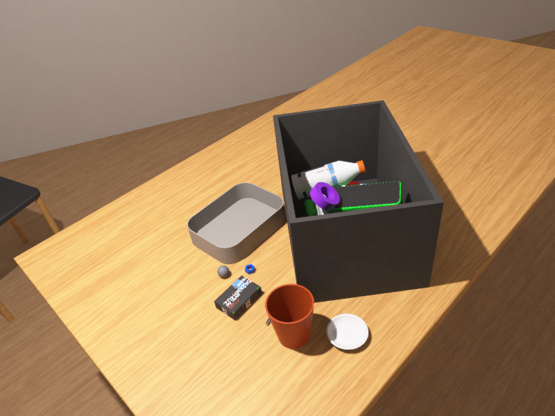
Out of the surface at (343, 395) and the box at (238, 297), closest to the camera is the surface at (343, 395).
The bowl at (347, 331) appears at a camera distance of 0.829 m.
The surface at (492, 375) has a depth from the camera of 1.602 m.
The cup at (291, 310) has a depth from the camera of 0.842 m.
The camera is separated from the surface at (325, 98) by 1.552 m.
